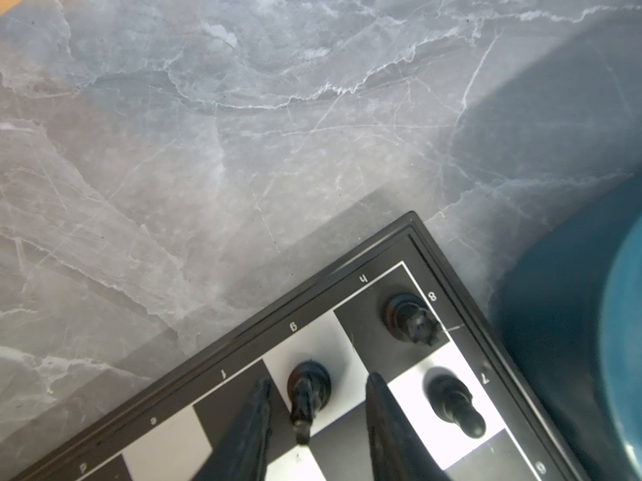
camera to the pawn at (454, 402) distance pls
(Unit: millimeters) Roughly is fine. Leave out the unit.
97

For this image, is the camera closer to the rook at (411, 318) or not, when compared with the point at (206, 156)?
yes

Now find how far the rook at (411, 318) is from the pawn at (454, 402). (Unit: millimeters) Roughly is fine. Leave out the unit.
37

Next: the black knight at (307, 385) or the point at (210, 74), which is closer to the camera?
black knight at (307, 385)

